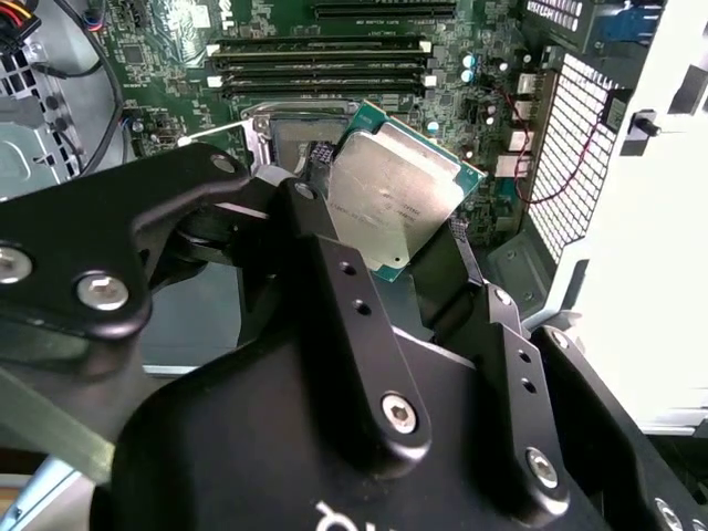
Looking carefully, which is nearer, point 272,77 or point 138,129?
point 272,77

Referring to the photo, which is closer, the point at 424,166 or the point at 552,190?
the point at 424,166

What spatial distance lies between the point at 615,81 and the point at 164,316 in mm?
317

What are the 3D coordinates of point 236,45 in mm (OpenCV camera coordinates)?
(-79, -150, 299)

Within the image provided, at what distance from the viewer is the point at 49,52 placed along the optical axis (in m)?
0.32

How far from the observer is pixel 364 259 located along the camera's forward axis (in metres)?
0.16

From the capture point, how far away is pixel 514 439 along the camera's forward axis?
73mm

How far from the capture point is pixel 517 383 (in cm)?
8.8

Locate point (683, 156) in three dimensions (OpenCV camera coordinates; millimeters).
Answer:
(268, -87, 349)

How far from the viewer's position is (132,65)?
1.020 feet

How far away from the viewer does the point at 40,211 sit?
0.07m

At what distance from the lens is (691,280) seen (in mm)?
425

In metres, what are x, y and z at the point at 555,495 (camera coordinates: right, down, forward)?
(0.032, 0.036, 0.068)

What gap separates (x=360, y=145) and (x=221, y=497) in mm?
106

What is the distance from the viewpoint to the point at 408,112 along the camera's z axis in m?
0.32

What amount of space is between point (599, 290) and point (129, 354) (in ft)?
0.82

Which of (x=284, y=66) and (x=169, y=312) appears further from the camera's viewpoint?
(x=169, y=312)

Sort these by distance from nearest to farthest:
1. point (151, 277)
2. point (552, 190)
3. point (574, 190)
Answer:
point (151, 277) < point (574, 190) < point (552, 190)

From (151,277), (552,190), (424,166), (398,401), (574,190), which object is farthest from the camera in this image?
(552,190)

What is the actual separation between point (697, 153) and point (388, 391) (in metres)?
0.41

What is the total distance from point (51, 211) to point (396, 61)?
0.910ft

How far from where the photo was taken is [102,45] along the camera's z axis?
0.30 m

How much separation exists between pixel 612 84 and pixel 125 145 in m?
0.34
